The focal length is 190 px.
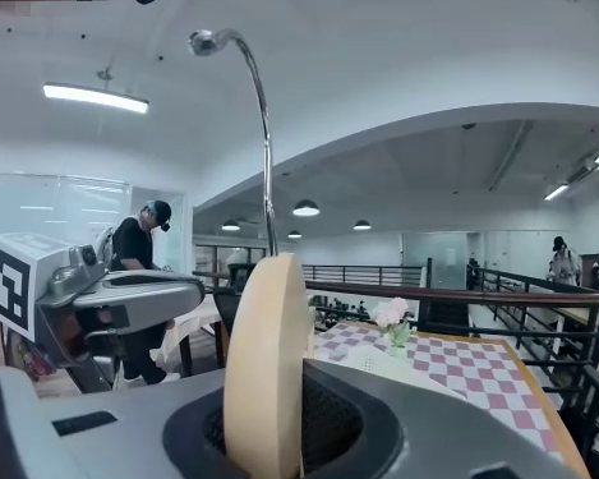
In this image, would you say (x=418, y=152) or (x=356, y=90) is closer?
(x=356, y=90)

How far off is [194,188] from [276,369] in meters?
3.735

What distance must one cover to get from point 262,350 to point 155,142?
381.8cm

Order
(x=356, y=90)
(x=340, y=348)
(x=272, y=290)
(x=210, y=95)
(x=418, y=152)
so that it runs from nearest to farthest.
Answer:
(x=272, y=290), (x=340, y=348), (x=356, y=90), (x=210, y=95), (x=418, y=152)

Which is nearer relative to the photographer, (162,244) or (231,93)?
(231,93)

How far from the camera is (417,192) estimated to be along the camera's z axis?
527.2cm

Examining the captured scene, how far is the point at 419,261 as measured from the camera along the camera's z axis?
5.456 m

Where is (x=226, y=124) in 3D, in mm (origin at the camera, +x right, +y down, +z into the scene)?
(-1109, -1834, 2746)

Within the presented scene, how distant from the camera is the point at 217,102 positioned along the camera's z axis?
94.71 inches

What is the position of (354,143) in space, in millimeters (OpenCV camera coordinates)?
(468, -821, 1572)

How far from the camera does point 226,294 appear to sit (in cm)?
106.2

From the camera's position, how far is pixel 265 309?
7.4 centimetres

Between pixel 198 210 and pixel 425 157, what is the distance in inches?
189.52

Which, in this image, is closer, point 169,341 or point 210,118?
point 169,341

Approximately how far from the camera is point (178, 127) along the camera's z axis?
2.737 meters

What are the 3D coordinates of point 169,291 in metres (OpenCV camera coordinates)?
(-0.100, 0.038, 0.127)

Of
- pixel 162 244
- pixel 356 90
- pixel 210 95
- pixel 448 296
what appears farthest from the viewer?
pixel 162 244

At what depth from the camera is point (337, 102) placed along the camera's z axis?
1563 mm

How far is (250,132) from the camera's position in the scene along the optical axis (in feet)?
7.719

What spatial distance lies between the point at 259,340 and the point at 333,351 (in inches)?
35.03

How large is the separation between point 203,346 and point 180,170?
286.0 cm

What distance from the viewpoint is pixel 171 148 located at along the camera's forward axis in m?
2.798

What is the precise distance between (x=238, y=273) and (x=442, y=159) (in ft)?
15.909
